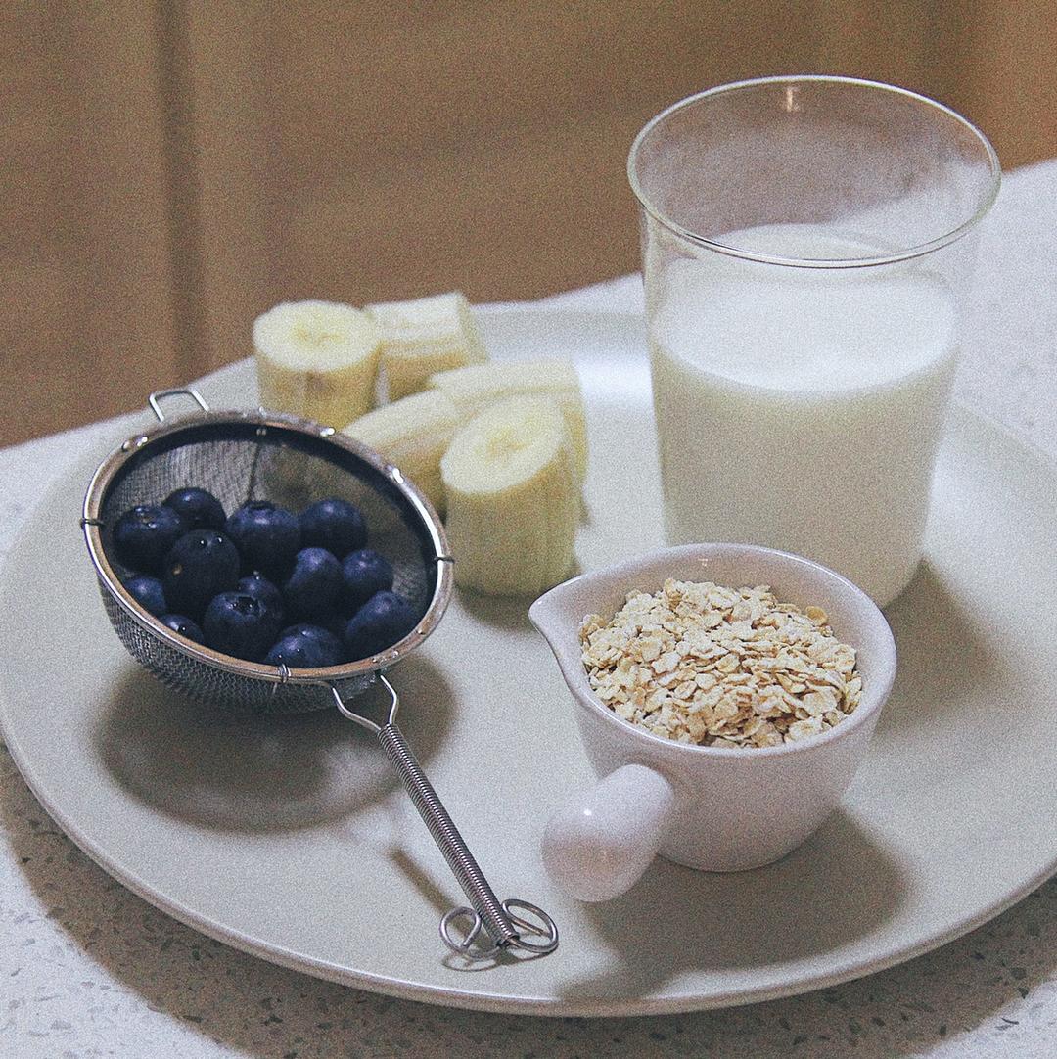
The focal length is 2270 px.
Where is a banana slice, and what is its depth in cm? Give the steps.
Pixel: (513, 499)
Endpoints: (508, 594), (517, 397)
Span in the image = √((517 - 508)² + (594 - 397)²) = 197 px
Actual span ≈ 4.4 cm
Depth = focal length · actual span / span in the image = 2270 · 4.4 / 197 = 50.7 cm
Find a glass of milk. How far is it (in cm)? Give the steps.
Pixel: (806, 313)
Endpoints: (806, 555), (810, 76)
Span in the image = √((810 - 806)² + (555 - 76)²) = 479 px
Actual span ≈ 10.1 cm
Depth = focal length · actual span / span in the image = 2270 · 10.1 / 479 = 47.9 cm
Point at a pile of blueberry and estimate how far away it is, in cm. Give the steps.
Pixel: (264, 579)
Endpoints: (114, 541), (416, 616)
Span in the image = √((416 - 114)² + (616 - 541)²) = 311 px
Actual span ≈ 6.4 cm
Depth = focal length · actual span / span in the image = 2270 · 6.4 / 311 = 46.7 cm
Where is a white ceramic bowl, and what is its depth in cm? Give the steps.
Pixel: (694, 776)
Endpoints: (573, 894), (834, 573)
Span in the image = √((834 - 573)² + (894 - 573)²) = 414 px
Actual span ≈ 7.5 cm
Depth = focal length · actual span / span in the image = 2270 · 7.5 / 414 = 41.1 cm
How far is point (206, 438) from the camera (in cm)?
50.3
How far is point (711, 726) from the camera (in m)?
0.413
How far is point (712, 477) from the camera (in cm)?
48.4
